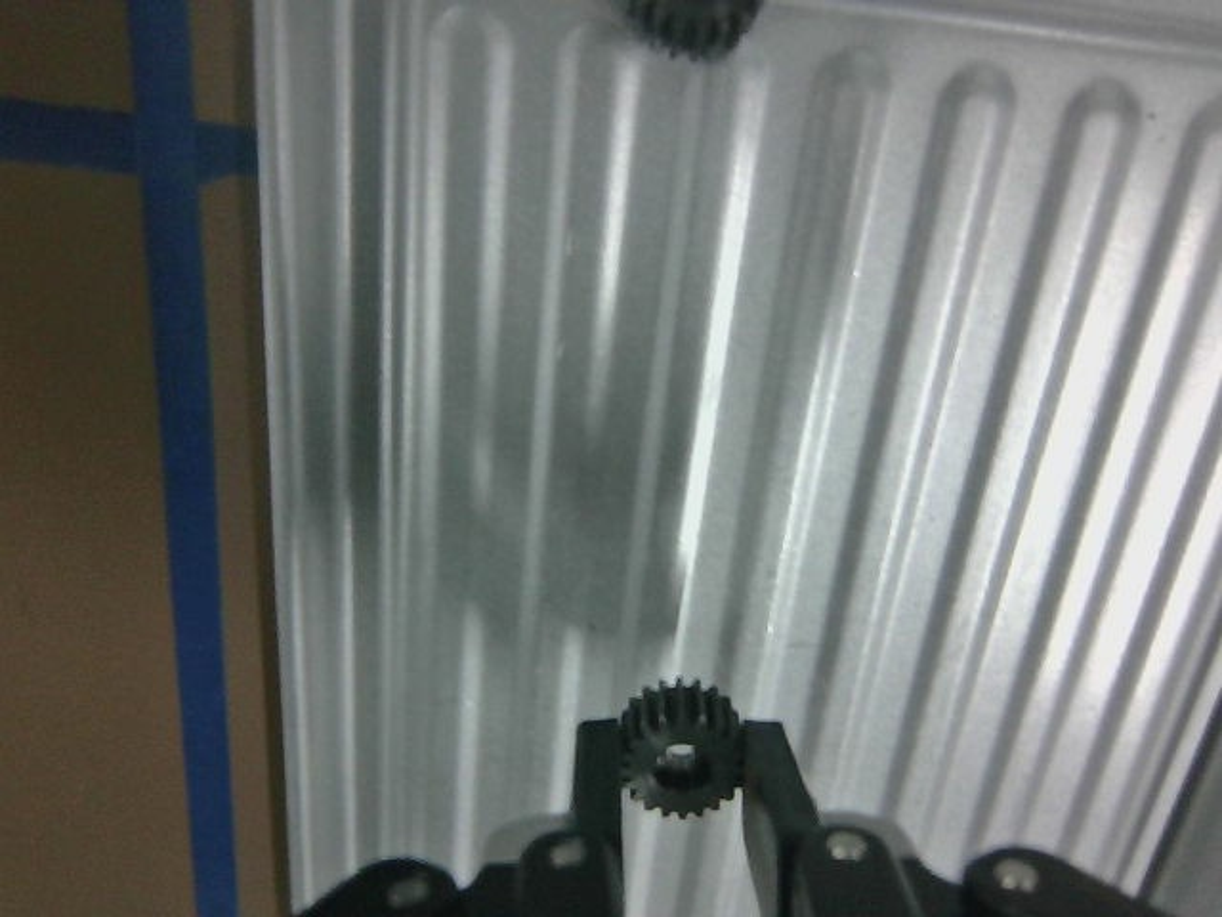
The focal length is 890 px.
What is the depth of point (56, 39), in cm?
14.2
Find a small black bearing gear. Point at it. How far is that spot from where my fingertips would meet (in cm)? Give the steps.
Where the fingertips would meet: pixel (680, 778), depth ~ 16.0 cm
Small black bearing gear: pixel (680, 730), depth ~ 14.6 cm
Ahead = object depth - fingertip depth = 14.6 - 16.0 = -1.4 cm
Right of the fingertips ~ -0.1 cm
Down from the fingertips ~ -1.3 cm
Distance = sqrt(ahead**2 + right**2 + down**2) = sqrt((-1.4)**2 + (-0.1)**2 + (-1.3)**2) = 1.9 cm
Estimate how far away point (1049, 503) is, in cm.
16.6
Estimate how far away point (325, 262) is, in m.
0.152
